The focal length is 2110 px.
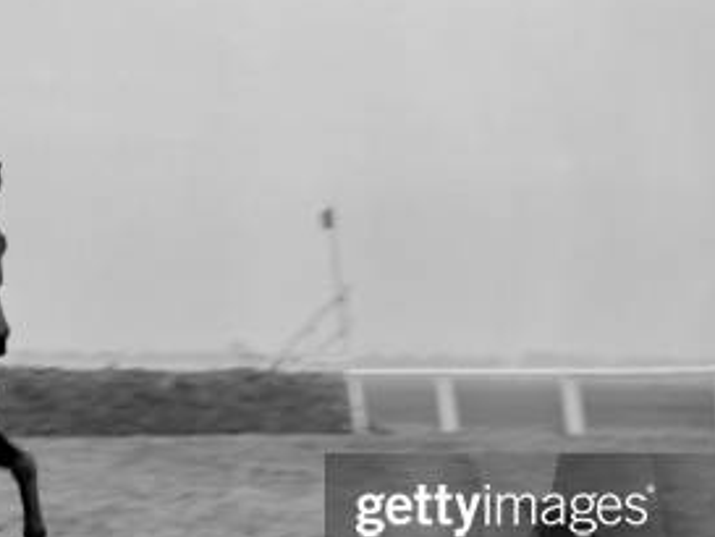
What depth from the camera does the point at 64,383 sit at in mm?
15418

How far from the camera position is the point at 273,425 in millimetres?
15623

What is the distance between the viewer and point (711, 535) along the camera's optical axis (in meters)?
10.2

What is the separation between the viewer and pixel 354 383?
632 inches

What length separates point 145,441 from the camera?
14.7m

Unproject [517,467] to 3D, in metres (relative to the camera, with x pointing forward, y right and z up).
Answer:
(11.81, 0.88, -1.10)

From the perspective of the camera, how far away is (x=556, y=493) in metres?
10.4

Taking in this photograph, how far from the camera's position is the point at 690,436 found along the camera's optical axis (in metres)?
14.7

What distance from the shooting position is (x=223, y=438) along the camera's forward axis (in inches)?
587

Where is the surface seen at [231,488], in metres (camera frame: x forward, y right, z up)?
(12.25, -0.73, -1.28)

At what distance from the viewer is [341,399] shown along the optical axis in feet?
52.3

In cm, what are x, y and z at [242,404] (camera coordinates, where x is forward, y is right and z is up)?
(1556, -85, -100)
